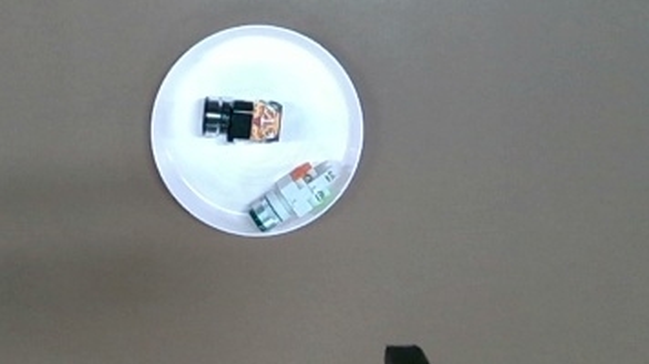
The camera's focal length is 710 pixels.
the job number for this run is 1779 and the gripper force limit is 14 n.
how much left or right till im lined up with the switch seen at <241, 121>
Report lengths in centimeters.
3.1 right

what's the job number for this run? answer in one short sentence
the job number is 1779.

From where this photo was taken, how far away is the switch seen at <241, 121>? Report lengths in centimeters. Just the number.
60.3

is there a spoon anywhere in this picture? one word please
no

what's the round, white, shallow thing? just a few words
a white plate

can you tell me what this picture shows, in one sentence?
a round white plate holding two push-button switch parts, one black and orange and one mostly white, sits on a plain brownish-grey surface.

